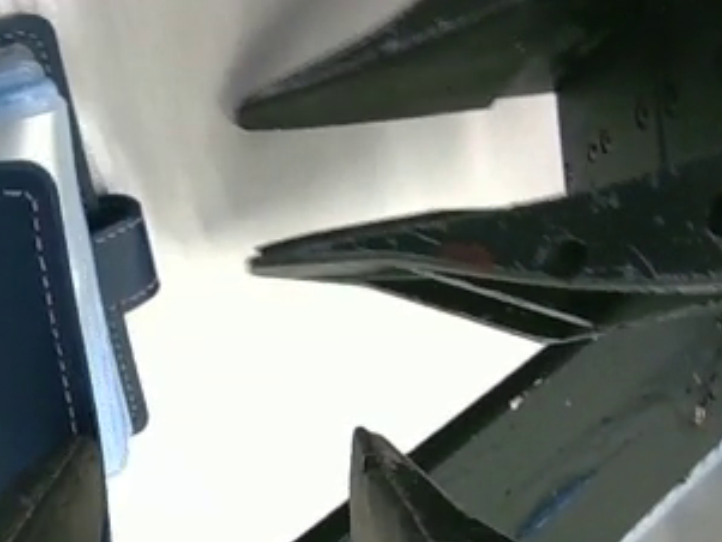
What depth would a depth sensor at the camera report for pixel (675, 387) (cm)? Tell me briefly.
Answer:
43.0 cm from the camera.
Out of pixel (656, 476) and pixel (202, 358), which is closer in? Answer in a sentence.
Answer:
Pixel (202, 358) is closest.
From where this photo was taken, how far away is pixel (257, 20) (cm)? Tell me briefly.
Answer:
22.9 cm.
